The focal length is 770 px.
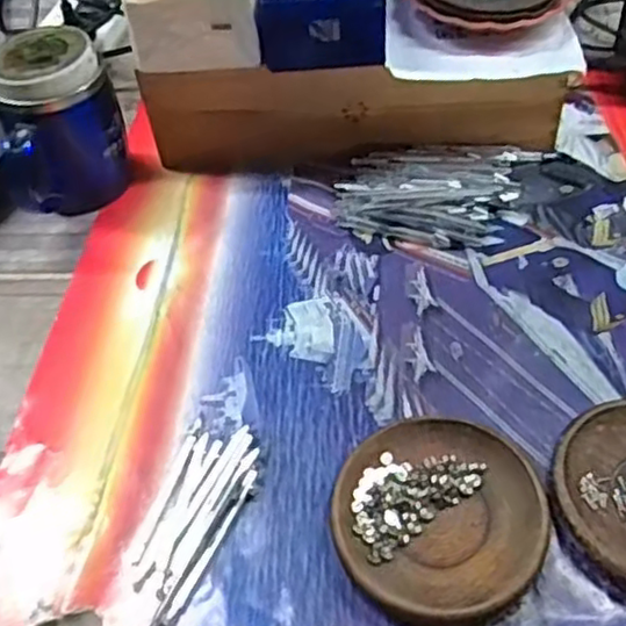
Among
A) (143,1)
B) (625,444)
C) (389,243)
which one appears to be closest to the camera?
(625,444)

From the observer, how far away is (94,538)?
452 millimetres

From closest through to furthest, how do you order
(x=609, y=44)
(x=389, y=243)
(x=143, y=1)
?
(x=143, y=1), (x=389, y=243), (x=609, y=44)

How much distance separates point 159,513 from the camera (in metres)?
0.457

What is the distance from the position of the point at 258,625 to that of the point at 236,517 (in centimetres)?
5.9

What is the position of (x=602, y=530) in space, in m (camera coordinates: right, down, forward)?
(0.153, 0.114, 0.416)

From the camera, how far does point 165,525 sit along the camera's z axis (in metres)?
0.452

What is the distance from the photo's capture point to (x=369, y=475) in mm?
456

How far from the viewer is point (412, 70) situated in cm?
54.2

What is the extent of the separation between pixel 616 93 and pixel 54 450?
1.788ft

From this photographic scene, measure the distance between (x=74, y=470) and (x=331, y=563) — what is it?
0.165 meters

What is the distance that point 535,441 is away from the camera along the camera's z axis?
0.468m

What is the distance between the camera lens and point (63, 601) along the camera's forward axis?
17.03 inches

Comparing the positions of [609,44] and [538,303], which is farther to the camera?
[609,44]

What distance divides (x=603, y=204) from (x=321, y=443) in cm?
29.5

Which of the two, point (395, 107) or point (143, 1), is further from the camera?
point (395, 107)

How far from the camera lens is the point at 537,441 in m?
0.468

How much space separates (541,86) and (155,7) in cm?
29.1

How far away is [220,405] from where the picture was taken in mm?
505

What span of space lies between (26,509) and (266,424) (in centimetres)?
14.4

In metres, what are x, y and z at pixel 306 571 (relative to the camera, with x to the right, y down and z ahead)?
(-0.003, 0.136, 0.431)

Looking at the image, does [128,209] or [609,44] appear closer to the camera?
[128,209]

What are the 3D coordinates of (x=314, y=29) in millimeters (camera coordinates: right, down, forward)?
(1, -204, 537)
